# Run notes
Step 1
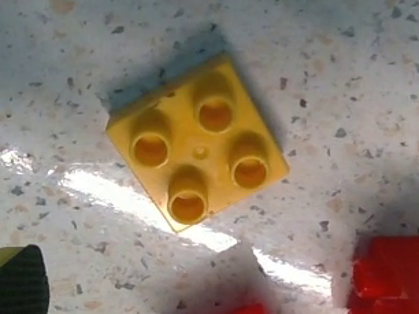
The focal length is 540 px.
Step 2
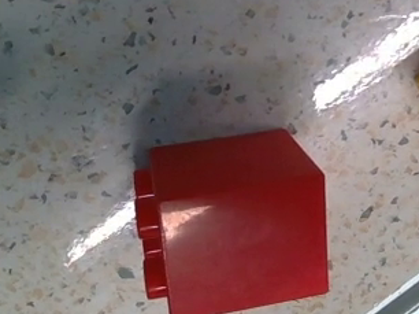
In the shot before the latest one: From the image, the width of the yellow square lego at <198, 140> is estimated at 0.031 m.
